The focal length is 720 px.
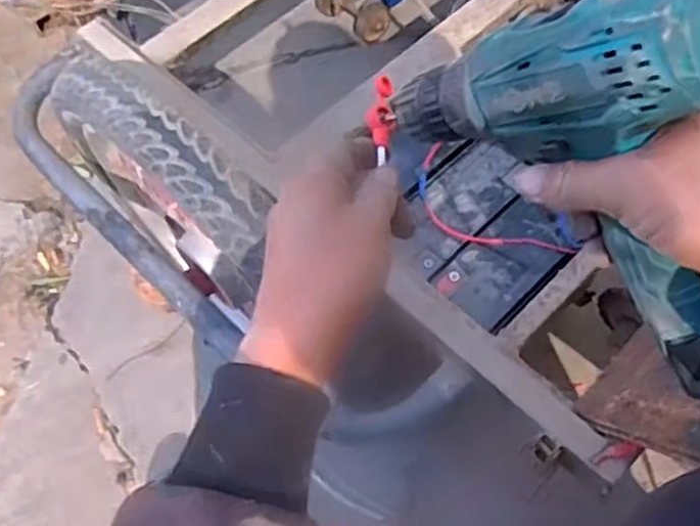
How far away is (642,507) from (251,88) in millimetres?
831

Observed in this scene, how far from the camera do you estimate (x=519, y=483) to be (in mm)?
653

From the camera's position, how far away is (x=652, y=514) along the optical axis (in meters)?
0.581

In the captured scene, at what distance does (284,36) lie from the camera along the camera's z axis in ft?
3.866

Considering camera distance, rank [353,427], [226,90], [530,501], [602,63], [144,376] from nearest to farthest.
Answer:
1. [602,63]
2. [353,427]
3. [530,501]
4. [144,376]
5. [226,90]

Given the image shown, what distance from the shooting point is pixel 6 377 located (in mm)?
1012

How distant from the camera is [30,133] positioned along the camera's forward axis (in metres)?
0.759

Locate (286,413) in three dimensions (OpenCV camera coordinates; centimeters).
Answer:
(-2.8, 6.8, 32.9)

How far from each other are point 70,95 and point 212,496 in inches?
16.83

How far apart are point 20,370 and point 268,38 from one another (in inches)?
24.45

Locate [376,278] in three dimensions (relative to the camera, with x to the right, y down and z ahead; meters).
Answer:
(0.014, 0.008, 0.367)

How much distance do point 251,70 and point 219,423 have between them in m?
0.928

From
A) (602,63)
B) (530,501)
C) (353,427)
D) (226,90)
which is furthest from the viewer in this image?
(226,90)

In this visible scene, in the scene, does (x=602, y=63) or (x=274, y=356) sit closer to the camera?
(x=602, y=63)

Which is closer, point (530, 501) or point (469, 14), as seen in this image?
point (530, 501)

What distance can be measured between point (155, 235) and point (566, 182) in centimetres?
65.4

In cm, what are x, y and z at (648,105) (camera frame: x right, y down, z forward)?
(11.4, -6.0, 26.9)

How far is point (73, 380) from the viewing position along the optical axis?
3.125 ft

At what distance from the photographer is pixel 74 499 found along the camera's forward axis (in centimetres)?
87.8

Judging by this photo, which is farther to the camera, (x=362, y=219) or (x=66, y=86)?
(x=66, y=86)

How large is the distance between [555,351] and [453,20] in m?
0.403

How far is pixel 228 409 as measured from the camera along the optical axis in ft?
1.034

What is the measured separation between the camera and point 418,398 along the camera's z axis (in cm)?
57.6
